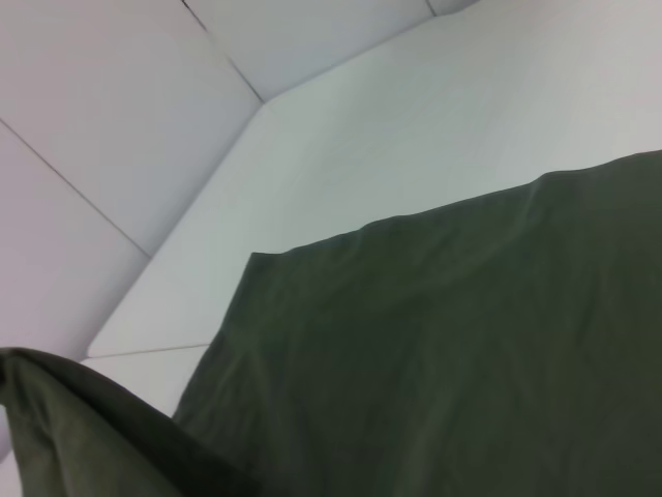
**Distance of the surface at 218,111 from the lens in inches? Digits only.**
45.8

**Distance of the surface at 503,258 from the lens in inches? Digits only.**
18.9

**Distance of the shirt at pixel 455,352 from the lens in inches? Digits only.**
17.4

**Distance of the surface at 185,366 from the lens in inches? Digits only.**
26.7

**Distance of the surface at 170,296 from the lens in inches? Digits only.**
33.2

**Distance of the surface at 324,461 from the lens in inches? Digits only.**
17.3

**Tell me the distance from the viewpoint to the surface at 537,54. Use inches. Digits only.**
27.0

**Compute the depth of the surface at 191,52 in camera coordinates. Use inches. Digits only.**
44.8

